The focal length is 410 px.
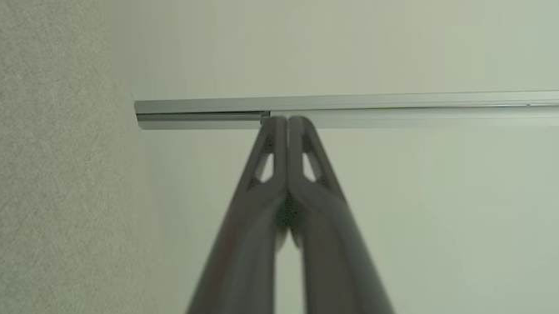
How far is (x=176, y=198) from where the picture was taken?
873 millimetres

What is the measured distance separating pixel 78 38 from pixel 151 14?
15.57 inches

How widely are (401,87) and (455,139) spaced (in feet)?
0.517

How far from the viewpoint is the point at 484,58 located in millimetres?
692

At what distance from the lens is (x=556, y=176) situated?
31.78 inches

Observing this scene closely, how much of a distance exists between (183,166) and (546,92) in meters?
0.703

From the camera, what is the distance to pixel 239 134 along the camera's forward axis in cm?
78.9

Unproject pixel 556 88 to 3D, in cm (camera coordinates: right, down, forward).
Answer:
(51.3, -12.5, 71.9)

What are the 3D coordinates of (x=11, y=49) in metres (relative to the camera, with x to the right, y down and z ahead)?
(-0.150, -0.060, 0.225)

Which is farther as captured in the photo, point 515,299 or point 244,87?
point 515,299

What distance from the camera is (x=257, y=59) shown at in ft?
2.306

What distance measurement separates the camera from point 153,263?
0.461 m

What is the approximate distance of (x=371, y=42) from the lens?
26.85 inches

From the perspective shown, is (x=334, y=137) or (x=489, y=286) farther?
(x=489, y=286)

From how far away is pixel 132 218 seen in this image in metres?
0.402

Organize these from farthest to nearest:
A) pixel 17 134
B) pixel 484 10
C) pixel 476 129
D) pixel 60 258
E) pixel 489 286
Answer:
pixel 489 286 > pixel 476 129 > pixel 484 10 > pixel 60 258 > pixel 17 134

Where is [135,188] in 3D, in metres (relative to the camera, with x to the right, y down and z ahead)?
(-0.140, 0.030, 0.411)

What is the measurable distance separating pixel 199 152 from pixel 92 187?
1.618 feet

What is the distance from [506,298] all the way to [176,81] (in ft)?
2.939

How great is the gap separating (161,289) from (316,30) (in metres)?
0.451

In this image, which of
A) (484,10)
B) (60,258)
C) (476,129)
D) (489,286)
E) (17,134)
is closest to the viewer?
(17,134)

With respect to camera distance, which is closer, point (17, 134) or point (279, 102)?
point (17, 134)

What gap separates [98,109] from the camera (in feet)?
1.094
